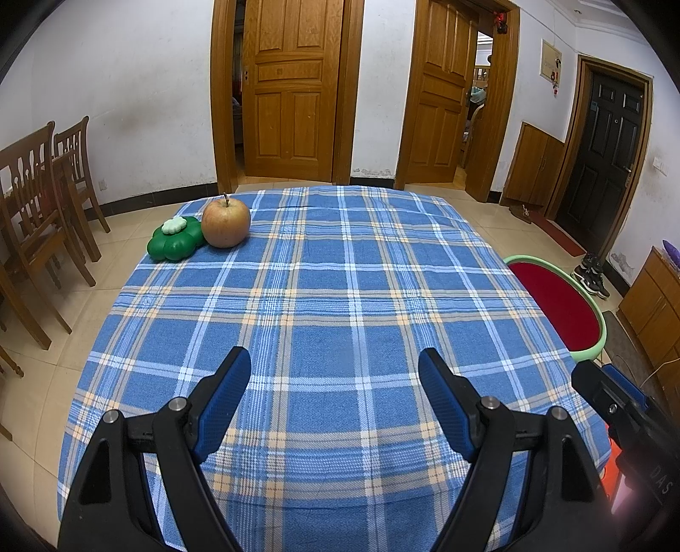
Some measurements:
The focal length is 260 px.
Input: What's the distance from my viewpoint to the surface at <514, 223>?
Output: It's about 184.8 cm away.
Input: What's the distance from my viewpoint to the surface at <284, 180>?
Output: It's about 203.9 cm away.
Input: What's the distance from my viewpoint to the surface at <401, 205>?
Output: It's about 46.4 cm away.
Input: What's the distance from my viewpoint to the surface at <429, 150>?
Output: It's about 206.8 cm away.
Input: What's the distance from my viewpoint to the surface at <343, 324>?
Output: It's about 24.6 cm away.
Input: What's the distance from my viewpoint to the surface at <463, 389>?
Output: It's about 7.8 cm away.
